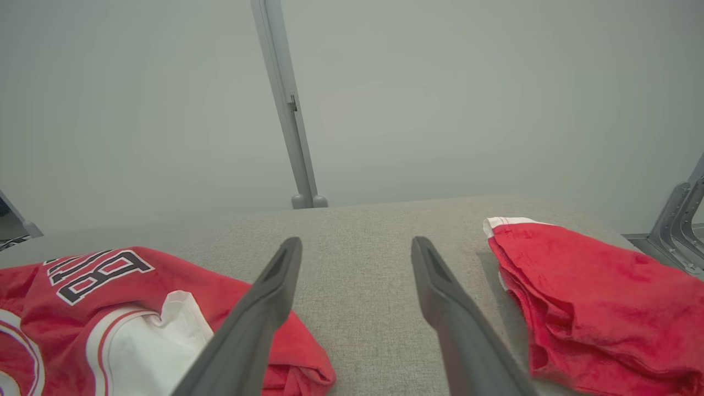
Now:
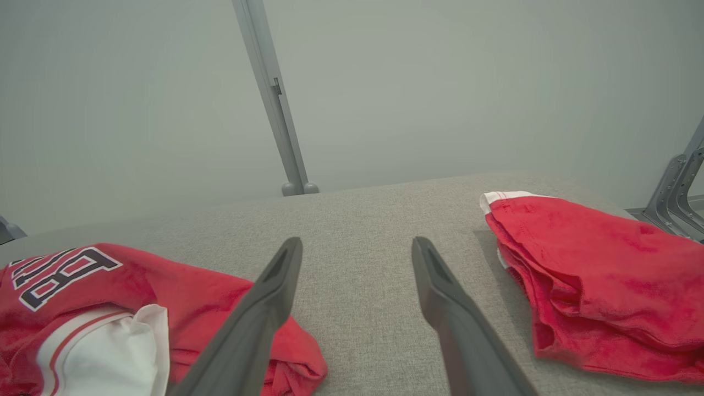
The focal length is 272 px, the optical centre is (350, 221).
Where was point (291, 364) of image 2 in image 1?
[303, 369]
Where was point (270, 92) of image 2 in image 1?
[286, 109]
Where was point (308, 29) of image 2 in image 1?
[326, 52]
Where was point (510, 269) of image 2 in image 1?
[510, 292]
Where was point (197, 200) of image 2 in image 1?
[208, 207]
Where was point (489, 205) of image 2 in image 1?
[492, 230]
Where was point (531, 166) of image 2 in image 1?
[536, 189]
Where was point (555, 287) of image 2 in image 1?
[550, 311]
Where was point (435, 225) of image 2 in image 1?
[440, 245]
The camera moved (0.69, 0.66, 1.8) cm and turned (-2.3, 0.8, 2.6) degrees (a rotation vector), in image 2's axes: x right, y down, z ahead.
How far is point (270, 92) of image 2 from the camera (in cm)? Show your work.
Same point in image 1: (286, 109)
Lens distortion: small
Corrected for the turn = (286, 109) rotated by (2.3, -0.8, -2.6) degrees = (275, 99)
Disparity in y = 99 - 92 = 7 px, too small to triangulate
Estimated depth ≈ 62.9 cm
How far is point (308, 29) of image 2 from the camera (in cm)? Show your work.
Same point in image 1: (326, 52)
Lens distortion: small
Corrected for the turn = (326, 52) rotated by (2.3, -0.8, -2.6) degrees = (313, 38)
Disparity in y = 38 - 29 = 9 px, too small to triangulate
Estimated depth ≈ 54.0 cm
